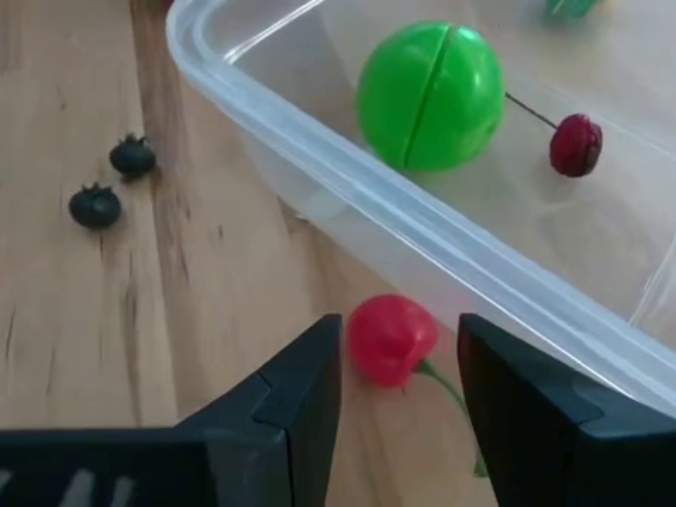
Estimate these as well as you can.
The vertical direction in the picture that takes the red cherry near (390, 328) to the small red berry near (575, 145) is up.
The horizontal direction the small red berry must move in the image to reach the red cherry is left.
Since the green fruit near (431, 86) won't move, the small red berry must go to the left in the image to meet it.
